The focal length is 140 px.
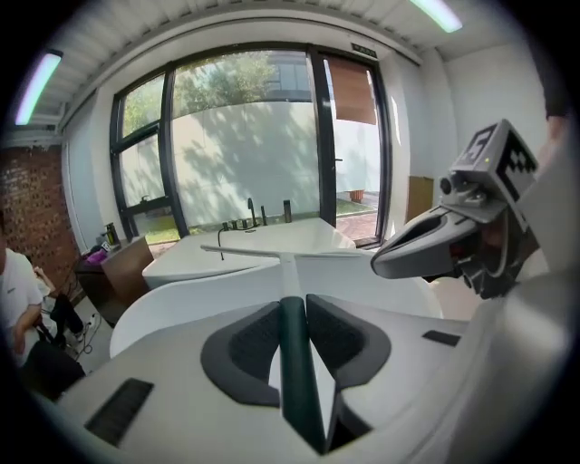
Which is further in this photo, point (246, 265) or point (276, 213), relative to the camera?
point (276, 213)

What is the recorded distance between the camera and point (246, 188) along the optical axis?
1297 mm

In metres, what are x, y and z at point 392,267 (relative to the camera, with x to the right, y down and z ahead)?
(0.089, 0.031, 0.101)

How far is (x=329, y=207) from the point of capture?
1.416 m

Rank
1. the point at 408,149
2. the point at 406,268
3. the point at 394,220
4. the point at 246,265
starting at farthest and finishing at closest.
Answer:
1. the point at 394,220
2. the point at 408,149
3. the point at 246,265
4. the point at 406,268

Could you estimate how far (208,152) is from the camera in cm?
111.8

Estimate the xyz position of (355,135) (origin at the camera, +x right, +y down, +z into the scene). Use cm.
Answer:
(71.9, -106.9, 124.7)

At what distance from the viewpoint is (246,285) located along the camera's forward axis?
638 millimetres

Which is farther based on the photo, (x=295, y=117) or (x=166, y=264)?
(x=295, y=117)

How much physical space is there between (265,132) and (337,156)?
76.7cm

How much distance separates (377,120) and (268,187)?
1572 mm

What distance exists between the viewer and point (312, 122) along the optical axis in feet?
3.822

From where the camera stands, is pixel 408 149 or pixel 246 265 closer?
pixel 246 265

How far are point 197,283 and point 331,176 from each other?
142.3 cm

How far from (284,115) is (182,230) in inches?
62.08

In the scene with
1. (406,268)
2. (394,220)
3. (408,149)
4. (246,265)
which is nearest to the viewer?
(406,268)

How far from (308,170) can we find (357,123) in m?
0.823

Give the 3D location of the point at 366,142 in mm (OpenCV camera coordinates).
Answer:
(869, -1024, 1288)

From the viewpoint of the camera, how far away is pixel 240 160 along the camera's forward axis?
119.9 cm

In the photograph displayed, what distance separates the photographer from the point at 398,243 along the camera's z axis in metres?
0.108

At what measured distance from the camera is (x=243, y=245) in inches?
37.88

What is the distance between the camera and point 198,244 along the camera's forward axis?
102.7 centimetres

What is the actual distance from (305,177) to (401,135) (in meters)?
1.247
